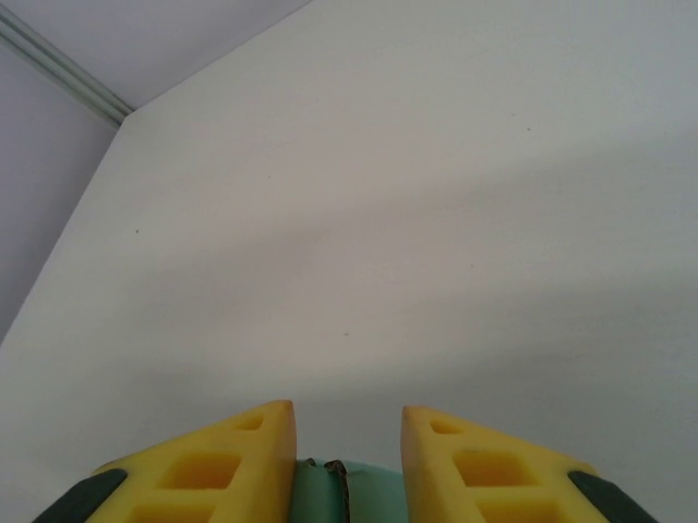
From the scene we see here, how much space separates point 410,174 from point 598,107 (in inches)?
3.87

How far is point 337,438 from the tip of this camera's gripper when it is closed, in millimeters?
113

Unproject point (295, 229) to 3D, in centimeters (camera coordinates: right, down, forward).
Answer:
(-3.8, -2.1, 28.9)

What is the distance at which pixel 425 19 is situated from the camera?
31.5 centimetres

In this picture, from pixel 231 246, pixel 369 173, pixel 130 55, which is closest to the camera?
pixel 369 173

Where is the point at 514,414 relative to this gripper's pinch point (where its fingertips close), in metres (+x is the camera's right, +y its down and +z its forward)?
(0.060, 0.022, 0.064)

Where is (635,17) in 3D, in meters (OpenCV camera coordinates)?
(0.140, -0.120, 0.208)

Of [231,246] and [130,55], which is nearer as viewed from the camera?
[231,246]

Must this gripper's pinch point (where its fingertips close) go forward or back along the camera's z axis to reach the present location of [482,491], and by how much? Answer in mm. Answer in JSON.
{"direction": "back", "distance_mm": 34}

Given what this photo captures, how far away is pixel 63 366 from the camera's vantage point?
40.2 centimetres

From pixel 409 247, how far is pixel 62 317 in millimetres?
422

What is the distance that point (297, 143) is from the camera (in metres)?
0.339

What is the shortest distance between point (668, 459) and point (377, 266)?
0.143 m

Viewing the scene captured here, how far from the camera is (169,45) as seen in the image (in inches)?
24.33

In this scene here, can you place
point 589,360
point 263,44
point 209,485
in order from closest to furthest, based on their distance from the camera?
point 209,485 < point 589,360 < point 263,44

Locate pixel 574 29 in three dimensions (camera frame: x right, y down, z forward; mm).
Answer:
(120, -124, 227)

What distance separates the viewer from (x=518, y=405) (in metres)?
0.158

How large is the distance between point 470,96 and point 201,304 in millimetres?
231

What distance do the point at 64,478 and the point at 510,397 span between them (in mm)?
331

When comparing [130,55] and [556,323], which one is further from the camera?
[130,55]

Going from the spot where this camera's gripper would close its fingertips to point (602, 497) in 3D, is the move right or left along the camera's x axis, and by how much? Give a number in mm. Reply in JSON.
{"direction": "right", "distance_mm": 33}

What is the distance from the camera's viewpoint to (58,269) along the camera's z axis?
0.541 m

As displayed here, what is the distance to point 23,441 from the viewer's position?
1.245ft

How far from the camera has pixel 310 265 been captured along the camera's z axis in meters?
0.263

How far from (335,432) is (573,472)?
0.148 meters

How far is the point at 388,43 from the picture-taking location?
1.086ft

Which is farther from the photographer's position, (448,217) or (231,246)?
(231,246)
